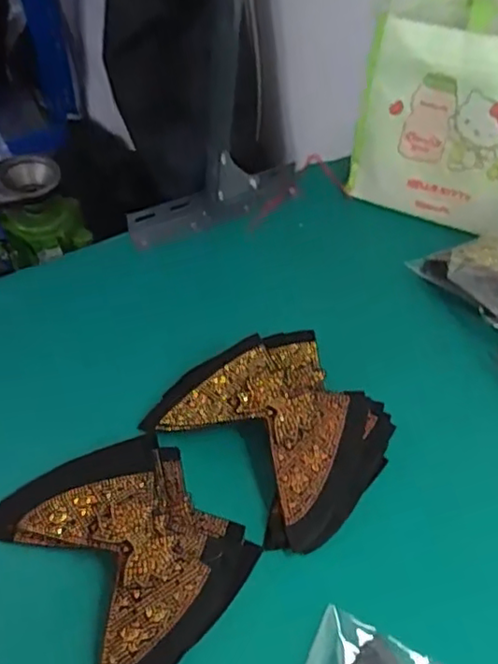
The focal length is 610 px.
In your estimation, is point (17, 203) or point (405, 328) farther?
point (17, 203)

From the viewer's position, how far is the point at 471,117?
78.0cm

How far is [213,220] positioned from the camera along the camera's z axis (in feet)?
2.839

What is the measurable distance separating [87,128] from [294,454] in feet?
5.242

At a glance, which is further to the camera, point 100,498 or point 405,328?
point 405,328

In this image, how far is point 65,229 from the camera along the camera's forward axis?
4.086 ft

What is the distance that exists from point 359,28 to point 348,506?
3.368 feet

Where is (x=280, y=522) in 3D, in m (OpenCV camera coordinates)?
(0.031, 0.183, 0.568)

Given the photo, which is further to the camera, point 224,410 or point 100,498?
point 224,410

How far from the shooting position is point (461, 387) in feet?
2.625

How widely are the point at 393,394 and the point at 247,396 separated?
0.303m

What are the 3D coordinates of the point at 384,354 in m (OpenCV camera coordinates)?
(0.187, 0.036, 0.870)

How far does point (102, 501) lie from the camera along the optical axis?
55.3 centimetres

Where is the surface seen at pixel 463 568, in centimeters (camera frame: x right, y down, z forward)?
(27.4, 29.9, 74.3)

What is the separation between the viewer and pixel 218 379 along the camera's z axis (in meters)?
0.647

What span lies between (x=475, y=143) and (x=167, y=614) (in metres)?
0.638

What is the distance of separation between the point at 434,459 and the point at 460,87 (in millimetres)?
433

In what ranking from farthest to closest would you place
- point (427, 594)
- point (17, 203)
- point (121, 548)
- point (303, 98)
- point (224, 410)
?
point (303, 98) > point (17, 203) > point (427, 594) > point (224, 410) > point (121, 548)

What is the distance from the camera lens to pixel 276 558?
86.1cm

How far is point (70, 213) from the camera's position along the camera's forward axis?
1.241 m

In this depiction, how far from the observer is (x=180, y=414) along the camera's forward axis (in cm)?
63.4

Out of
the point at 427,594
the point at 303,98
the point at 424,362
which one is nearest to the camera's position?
the point at 427,594

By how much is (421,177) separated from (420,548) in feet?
1.563
